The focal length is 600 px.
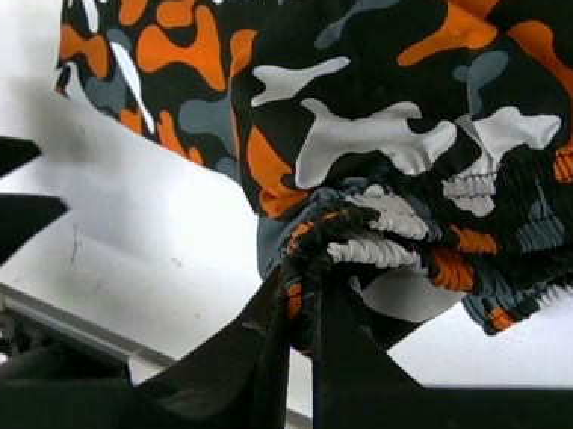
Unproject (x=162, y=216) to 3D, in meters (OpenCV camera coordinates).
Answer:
(-0.084, 0.001, 0.412)

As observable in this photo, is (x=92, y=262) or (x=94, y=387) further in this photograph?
(x=92, y=262)

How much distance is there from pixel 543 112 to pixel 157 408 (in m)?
0.15

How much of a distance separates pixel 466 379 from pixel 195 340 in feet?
0.68

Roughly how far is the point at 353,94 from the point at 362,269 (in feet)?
0.17

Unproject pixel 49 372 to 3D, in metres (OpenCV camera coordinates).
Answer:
(-0.203, 0.135, 0.523)

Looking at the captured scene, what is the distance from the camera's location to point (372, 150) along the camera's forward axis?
16.4cm

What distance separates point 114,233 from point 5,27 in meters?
0.18

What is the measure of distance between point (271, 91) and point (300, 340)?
0.08m

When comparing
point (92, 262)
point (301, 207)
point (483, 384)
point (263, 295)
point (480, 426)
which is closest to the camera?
point (480, 426)

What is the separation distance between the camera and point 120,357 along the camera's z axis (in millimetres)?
492

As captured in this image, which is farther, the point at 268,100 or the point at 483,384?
the point at 483,384

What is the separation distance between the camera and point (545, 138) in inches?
6.38

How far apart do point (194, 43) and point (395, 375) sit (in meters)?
0.28

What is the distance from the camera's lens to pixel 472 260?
0.559 ft

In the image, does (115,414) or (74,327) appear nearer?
(115,414)

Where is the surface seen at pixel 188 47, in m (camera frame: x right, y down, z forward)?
(-0.053, -0.092, 0.328)

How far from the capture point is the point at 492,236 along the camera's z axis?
0.17 meters

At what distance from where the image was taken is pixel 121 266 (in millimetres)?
462

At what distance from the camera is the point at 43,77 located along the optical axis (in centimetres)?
44.9

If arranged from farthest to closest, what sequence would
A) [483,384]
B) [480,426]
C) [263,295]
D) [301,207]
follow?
[483,384]
[301,207]
[263,295]
[480,426]

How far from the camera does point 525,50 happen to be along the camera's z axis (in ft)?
0.52

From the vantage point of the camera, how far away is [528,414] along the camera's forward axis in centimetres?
3.2
